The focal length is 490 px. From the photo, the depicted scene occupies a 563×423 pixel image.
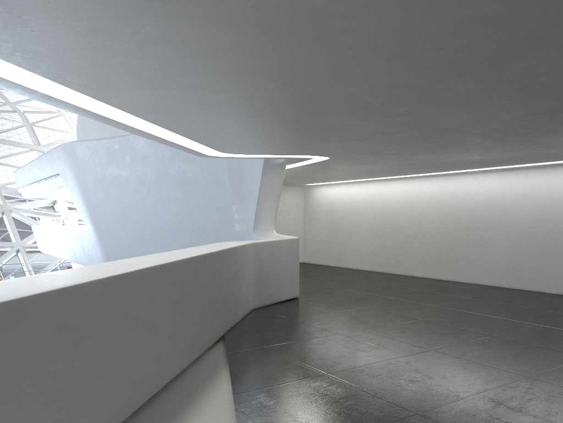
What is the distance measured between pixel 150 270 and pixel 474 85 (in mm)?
4668

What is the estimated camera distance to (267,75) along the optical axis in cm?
525

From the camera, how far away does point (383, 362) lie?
7.72 metres

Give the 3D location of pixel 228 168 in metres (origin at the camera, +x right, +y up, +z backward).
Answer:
(-1.94, 1.56, -17.80)

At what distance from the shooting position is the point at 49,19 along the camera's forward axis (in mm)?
3702

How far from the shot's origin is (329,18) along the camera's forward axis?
382 centimetres

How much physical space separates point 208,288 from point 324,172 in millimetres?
9349

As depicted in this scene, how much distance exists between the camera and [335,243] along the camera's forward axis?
22686 mm

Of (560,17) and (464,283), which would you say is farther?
(464,283)

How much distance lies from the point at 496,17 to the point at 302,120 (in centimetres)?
412

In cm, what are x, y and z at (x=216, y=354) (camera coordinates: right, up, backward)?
(-114, -250, -854)

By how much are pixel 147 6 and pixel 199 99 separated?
2.69 m

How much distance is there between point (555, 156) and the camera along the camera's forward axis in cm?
1251

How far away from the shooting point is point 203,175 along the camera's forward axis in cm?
1854

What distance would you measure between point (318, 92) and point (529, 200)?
11822 mm

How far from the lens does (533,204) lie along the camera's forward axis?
15.2 metres

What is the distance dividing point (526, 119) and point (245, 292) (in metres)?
6.81

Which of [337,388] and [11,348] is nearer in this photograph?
[11,348]

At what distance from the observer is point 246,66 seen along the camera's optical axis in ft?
16.3

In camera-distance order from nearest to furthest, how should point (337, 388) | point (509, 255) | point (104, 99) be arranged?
point (104, 99), point (337, 388), point (509, 255)

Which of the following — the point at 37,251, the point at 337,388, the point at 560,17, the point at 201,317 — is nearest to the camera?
the point at 560,17

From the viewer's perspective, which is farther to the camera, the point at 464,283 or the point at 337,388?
the point at 464,283

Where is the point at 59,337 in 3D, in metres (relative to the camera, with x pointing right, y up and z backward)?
(-1.99, -1.13, -4.37)
